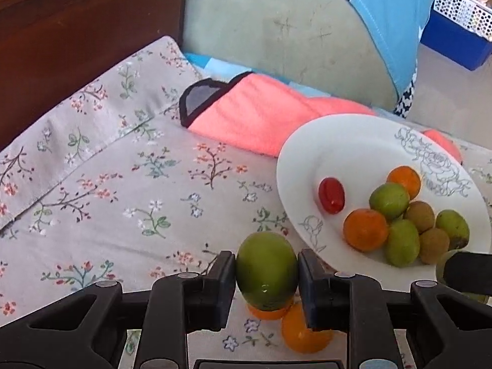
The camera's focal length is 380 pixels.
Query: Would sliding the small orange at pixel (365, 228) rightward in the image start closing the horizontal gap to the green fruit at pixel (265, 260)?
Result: No
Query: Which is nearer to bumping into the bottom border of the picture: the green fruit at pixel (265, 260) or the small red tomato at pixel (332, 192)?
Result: The green fruit
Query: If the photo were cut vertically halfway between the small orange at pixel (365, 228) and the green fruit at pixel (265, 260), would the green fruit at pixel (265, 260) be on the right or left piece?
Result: Left
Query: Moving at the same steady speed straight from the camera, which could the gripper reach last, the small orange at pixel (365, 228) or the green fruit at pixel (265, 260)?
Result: The small orange
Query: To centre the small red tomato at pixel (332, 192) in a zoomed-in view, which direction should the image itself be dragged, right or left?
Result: Left
